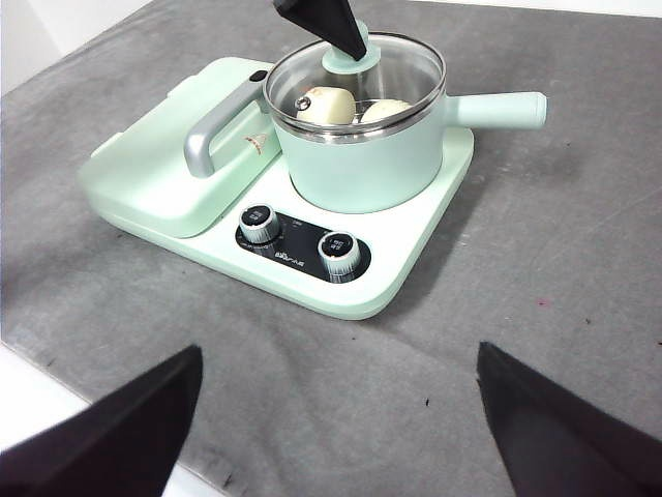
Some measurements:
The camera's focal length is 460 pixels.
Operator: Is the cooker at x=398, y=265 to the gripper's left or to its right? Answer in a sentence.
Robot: In the photo, the cooker at x=398, y=265 is found to the right of the gripper.
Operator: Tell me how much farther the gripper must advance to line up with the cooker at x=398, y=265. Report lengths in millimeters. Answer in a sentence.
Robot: The gripper's remaining advance to be level with the cooker at x=398, y=265 is 244 mm.
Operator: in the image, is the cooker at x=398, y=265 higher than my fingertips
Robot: Yes.
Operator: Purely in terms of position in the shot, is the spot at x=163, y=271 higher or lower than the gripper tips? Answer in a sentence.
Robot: In the shot, the spot at x=163, y=271 appears higher than the gripper tips.
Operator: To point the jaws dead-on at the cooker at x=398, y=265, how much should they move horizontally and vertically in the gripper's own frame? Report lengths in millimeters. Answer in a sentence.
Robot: In the tool frame, pointing the fingers straight at the cooker at x=398, y=265 calls for a shift of 48 mm right and 79 mm down.
